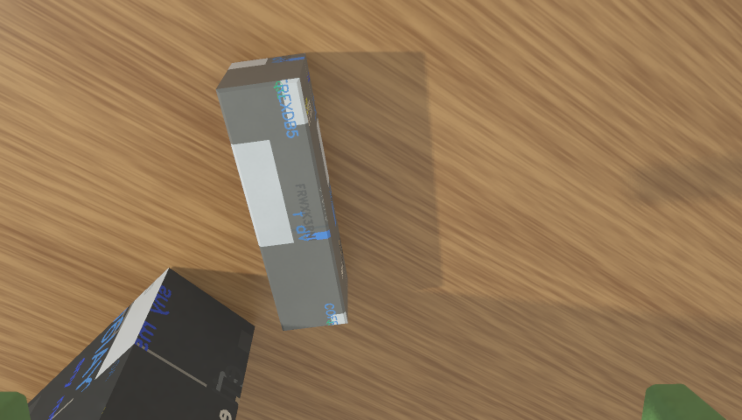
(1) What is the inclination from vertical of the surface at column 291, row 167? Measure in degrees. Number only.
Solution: 90
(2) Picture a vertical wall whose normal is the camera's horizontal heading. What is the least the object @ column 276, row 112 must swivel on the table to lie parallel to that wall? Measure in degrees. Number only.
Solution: 83
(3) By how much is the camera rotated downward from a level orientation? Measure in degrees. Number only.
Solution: 59
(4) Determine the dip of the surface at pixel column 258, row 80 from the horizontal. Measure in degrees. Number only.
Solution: 89
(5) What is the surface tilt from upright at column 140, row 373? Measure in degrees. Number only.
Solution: 0
